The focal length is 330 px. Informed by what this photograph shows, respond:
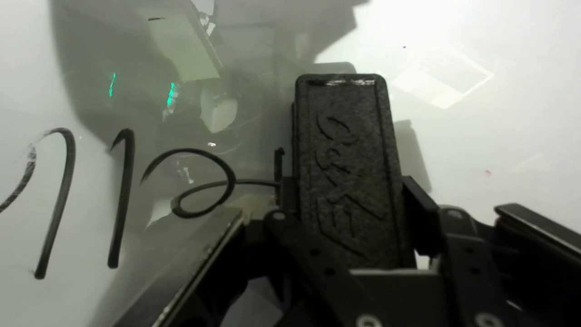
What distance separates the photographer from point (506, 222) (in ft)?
0.379

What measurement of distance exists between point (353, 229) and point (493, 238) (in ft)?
0.170

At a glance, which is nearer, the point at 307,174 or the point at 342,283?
the point at 342,283

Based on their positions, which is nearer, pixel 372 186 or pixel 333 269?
pixel 333 269

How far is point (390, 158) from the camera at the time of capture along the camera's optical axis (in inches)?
6.33

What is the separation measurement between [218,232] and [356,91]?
0.107 meters

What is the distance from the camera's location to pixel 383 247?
0.141 m

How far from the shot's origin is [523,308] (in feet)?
0.360

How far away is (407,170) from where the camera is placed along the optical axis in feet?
0.624

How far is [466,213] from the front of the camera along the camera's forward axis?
126 millimetres

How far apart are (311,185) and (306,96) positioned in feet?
0.160

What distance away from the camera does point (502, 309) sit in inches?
2.86

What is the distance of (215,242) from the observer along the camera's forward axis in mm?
105

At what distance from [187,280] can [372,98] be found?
0.426ft

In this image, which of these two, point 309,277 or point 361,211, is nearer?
point 309,277

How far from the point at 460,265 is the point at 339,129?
93mm

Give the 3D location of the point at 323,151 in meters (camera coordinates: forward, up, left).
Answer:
(0.162, 0.007, -0.016)

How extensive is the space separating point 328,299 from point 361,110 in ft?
0.384

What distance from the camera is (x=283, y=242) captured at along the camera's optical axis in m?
0.102

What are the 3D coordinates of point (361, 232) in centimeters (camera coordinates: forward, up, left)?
(14.4, -2.9, -3.0)

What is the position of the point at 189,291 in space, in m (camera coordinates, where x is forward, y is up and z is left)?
(0.085, -0.033, 0.026)
